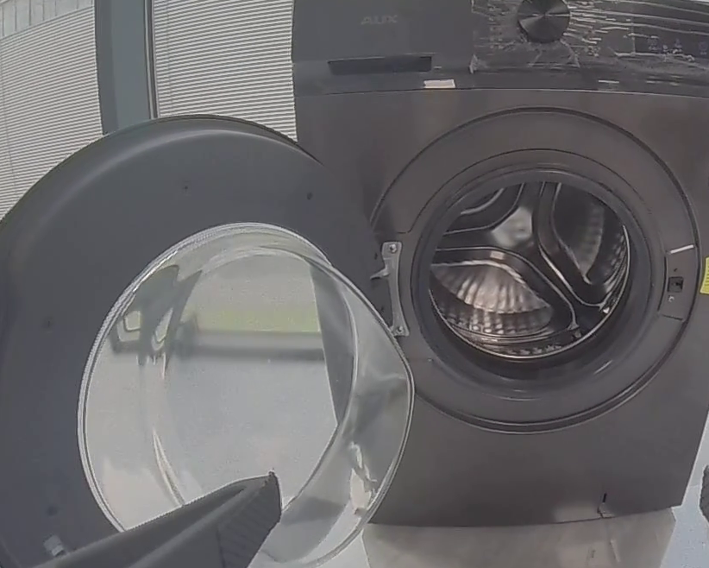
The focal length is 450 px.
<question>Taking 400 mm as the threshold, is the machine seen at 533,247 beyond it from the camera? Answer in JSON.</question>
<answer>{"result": true}</answer>
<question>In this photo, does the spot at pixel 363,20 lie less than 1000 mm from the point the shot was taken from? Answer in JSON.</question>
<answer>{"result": true}</answer>
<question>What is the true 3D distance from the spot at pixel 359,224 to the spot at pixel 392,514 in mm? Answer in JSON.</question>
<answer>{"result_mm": 526}</answer>
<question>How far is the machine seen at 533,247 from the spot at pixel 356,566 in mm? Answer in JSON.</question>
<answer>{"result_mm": 591}</answer>
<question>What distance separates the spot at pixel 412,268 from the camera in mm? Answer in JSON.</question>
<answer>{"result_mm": 561}</answer>
